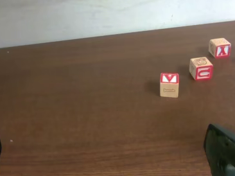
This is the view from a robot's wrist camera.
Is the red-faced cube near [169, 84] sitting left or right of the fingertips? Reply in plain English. In the photo, the red-faced cube near [169, 84] is found to the right of the gripper.
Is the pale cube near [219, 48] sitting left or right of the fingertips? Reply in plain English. In the photo, the pale cube near [219, 48] is found to the right of the gripper.
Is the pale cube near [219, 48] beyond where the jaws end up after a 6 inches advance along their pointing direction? yes
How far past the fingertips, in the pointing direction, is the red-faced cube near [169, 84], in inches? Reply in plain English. The forward distance from the fingertips along the gripper's axis to the red-faced cube near [169, 84] is 8.9 inches.
